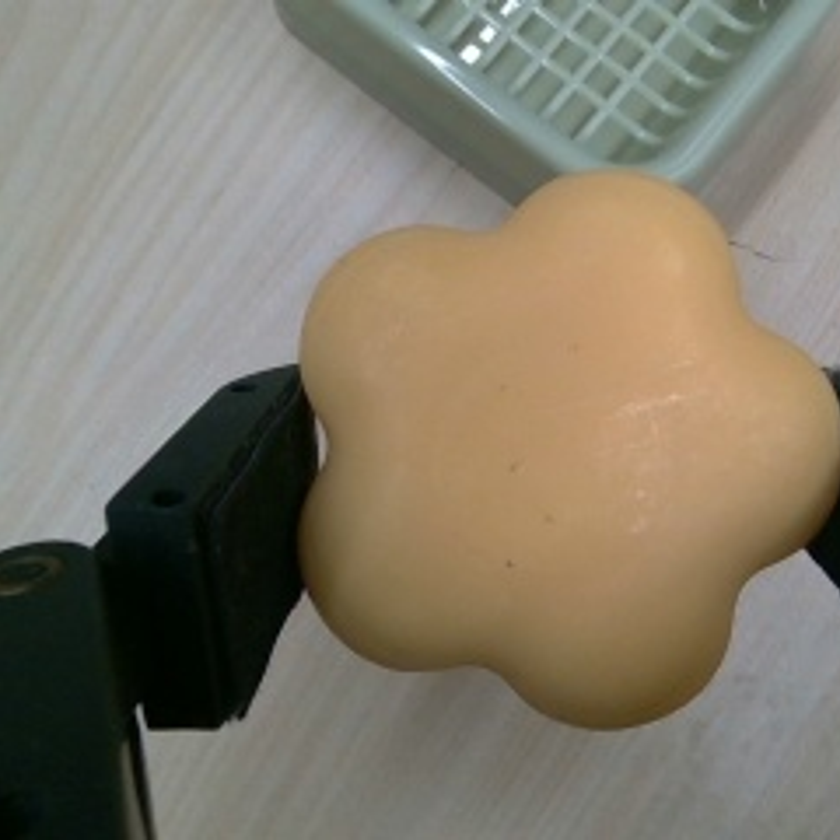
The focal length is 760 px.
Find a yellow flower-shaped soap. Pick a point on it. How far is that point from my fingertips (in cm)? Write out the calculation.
Where the fingertips would meet: at (582, 434), depth ≈ 11.2 cm
Yellow flower-shaped soap: at (582, 432), depth ≈ 8.1 cm
Ahead = object depth − fingertip depth = 8.1 − 11.2 = -3.1 cm
Right of the fingertips ≈ -0.3 cm
Down from the fingertips ≈ -0.1 cm
Distance = √(ahead² + right² + down²) = √((-3.1)² + (-0.3)² + (-0.1)²) = 3.1 cm
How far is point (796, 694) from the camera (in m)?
0.17
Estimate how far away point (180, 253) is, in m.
0.19
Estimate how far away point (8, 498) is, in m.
0.18
